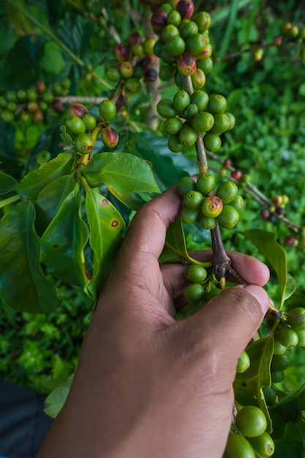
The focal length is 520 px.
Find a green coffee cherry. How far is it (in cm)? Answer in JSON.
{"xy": [251, 421], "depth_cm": 26.4}
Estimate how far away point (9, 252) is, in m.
0.303
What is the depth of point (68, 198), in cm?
27.8
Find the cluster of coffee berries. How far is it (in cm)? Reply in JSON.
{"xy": [194, 119], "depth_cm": 30.4}
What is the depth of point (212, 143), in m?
0.314
